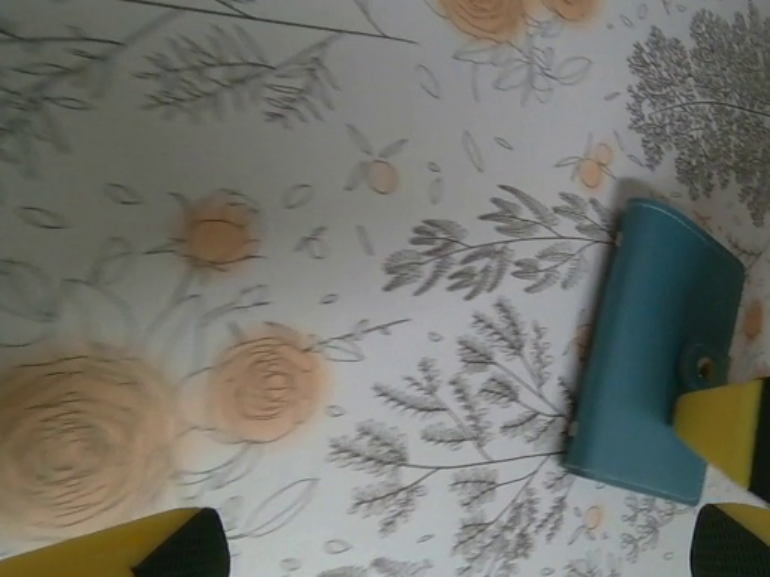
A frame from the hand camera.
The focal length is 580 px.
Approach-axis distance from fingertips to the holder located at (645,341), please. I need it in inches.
4.6 inches from the fingertips.

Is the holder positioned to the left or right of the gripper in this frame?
I'm going with right.

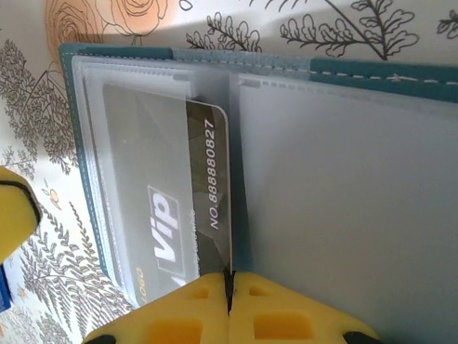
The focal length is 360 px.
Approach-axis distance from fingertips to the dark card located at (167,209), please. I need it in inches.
0.8 inches from the fingertips.

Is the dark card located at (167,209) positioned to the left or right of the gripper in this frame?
I'm going with left.

